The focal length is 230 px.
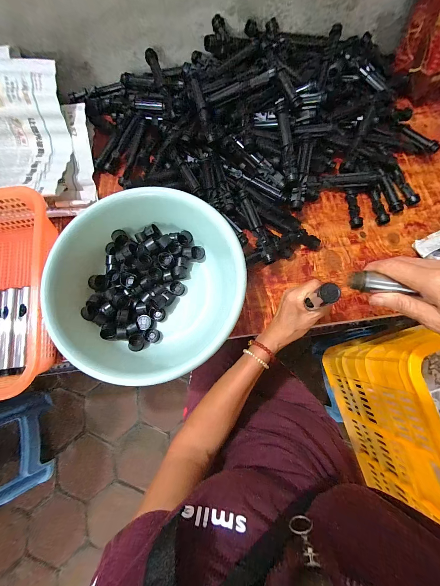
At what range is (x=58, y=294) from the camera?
1.153 ft

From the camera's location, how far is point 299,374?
1010mm

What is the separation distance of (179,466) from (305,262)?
0.39 m

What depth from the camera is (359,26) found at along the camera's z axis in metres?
0.50

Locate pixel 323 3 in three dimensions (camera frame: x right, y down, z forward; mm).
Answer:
(207, -580, 463)

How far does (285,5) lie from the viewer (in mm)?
459

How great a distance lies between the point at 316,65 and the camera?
1.618 feet

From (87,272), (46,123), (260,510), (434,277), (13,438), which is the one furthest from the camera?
(13,438)

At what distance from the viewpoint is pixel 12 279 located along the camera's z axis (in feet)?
1.52

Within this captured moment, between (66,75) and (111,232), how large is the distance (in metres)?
0.42

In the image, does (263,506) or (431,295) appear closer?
(431,295)

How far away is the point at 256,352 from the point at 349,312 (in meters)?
0.20

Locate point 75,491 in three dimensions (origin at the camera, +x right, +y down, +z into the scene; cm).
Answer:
(-64.2, 88.2, 102.5)

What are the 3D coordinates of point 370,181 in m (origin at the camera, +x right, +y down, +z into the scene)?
(0.294, -0.218, 0.451)

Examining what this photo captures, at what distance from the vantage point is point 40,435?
1.01 meters

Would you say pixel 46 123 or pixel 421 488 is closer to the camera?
pixel 421 488

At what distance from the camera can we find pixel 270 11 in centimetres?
46.4

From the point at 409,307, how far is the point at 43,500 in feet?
4.84

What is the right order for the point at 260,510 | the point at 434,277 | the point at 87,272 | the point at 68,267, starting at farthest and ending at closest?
the point at 87,272 > the point at 68,267 > the point at 260,510 > the point at 434,277

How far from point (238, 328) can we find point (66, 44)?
0.69 meters

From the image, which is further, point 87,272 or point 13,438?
point 13,438

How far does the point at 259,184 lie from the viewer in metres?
0.45

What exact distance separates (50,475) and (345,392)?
3.995 ft
